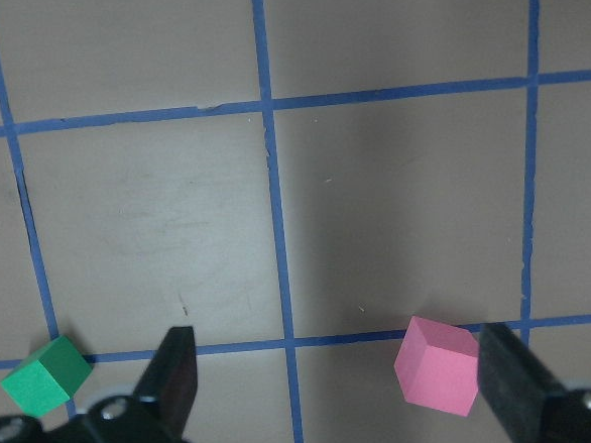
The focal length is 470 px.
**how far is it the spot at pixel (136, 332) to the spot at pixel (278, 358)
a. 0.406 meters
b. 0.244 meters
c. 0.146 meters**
c. 0.146 meters

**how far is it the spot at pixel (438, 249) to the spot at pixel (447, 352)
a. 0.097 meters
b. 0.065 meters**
a. 0.097 meters

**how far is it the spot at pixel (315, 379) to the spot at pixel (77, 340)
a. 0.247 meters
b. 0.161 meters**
a. 0.247 meters

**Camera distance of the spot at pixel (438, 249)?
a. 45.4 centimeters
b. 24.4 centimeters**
a. 45.4 centimeters

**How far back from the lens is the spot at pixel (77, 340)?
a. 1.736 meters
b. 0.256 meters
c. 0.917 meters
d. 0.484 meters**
d. 0.484 meters

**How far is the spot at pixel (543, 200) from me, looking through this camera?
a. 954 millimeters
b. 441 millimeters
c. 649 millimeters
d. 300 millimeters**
b. 441 millimeters

